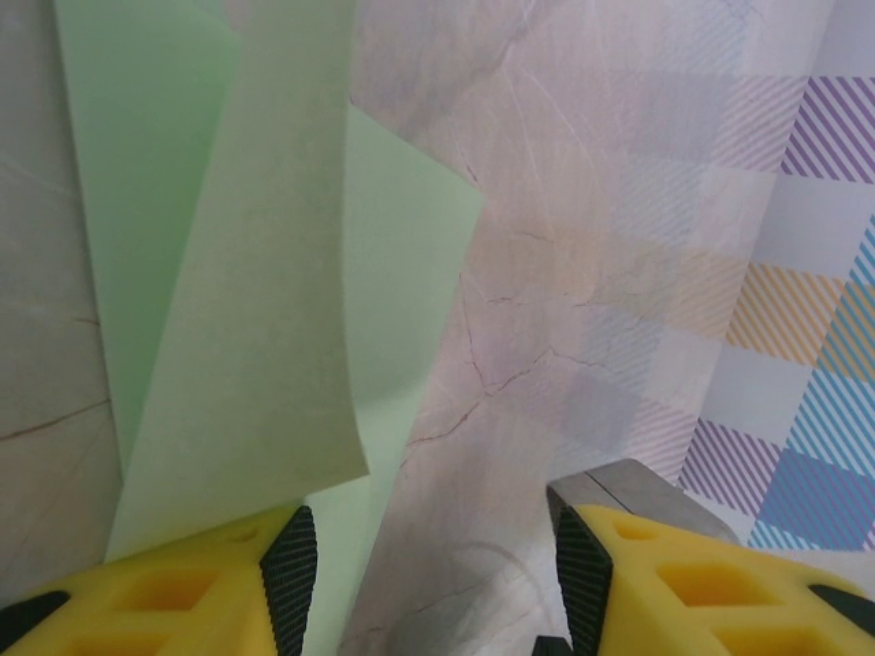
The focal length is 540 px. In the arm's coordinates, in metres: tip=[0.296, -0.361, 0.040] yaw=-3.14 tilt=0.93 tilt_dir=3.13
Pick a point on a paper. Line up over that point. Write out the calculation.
Paper: at (152, 205)
Spot straight below the gripper: (340, 478)
Offset right in the picture ≈ -0.024 m
Offset up in the picture ≈ 0.058 m
Picture right, in the arm's axes = (cos(yaw), sin(yaw)) = (cos(-3.14), sin(-3.14)) = (-1.000, -0.002)
Picture up, in the arm's axes = (-sin(yaw), cos(yaw)) = (0.002, -1.000)
Move = offset right · picture right + offset up · picture up = -0.024 · (-1.000, -0.002) + 0.058 · (0.002, -1.000) = (0.024, -0.058) m
New position = tip + move = (0.296, -0.361) + (0.024, -0.058) = (0.320, -0.419) m
Length of the move = √(0.024² + (-0.058)²) = 0.063 m
Lined up to begin with (within 0.02 m)? 0.063 ≥ 0.02, so no
